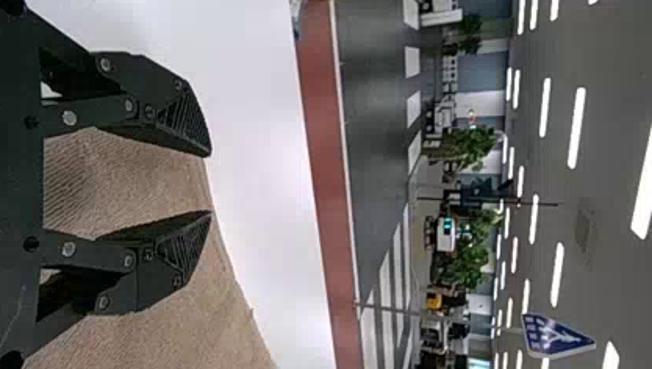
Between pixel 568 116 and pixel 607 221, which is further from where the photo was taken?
pixel 568 116

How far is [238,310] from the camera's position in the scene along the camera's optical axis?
35.6 centimetres

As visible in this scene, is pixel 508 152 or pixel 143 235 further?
pixel 508 152

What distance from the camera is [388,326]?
467.8cm

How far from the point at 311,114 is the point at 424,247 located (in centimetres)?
538.8

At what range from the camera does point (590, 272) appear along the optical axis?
14.151 ft

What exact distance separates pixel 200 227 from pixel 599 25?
5.637 m

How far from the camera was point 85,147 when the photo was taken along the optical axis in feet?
0.680

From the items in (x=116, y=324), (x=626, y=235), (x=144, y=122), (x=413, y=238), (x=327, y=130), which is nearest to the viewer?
(x=144, y=122)

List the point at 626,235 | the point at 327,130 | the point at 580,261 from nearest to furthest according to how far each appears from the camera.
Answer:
the point at 327,130 < the point at 626,235 < the point at 580,261

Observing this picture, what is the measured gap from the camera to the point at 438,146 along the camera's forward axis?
748.0 centimetres

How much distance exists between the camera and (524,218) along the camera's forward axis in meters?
7.251

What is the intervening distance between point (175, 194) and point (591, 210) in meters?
5.384

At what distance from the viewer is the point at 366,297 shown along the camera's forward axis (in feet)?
12.000

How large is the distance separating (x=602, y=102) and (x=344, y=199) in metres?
3.541

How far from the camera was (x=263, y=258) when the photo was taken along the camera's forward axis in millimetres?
395

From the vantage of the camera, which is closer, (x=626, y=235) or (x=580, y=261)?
(x=626, y=235)

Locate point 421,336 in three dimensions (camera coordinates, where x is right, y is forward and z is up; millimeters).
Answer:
(2040, 7215, -3262)

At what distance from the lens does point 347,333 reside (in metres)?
3.194

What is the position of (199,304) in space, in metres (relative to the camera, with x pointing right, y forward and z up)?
(-0.114, 0.303, -0.107)

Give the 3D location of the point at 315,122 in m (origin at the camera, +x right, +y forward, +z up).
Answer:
(-0.077, 2.389, 0.436)

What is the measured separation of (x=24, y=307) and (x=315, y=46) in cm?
239.5

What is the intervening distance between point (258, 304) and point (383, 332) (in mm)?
4541
